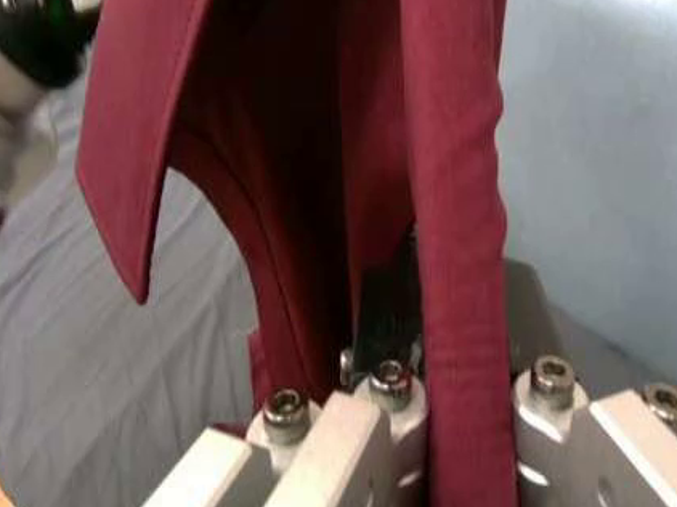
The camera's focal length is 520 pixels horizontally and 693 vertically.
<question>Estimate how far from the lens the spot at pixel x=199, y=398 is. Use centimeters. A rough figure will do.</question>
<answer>68 centimeters</answer>
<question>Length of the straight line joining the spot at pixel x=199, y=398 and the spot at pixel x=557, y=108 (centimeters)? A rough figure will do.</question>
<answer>52 centimeters</answer>
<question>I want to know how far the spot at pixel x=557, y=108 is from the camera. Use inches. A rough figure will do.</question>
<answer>24 inches</answer>
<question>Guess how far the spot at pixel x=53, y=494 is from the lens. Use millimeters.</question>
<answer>664 millimeters</answer>
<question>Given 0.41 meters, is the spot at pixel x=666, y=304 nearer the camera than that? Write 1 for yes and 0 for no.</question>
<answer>0</answer>
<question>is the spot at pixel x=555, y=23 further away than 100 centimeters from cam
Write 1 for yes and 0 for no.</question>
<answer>0</answer>
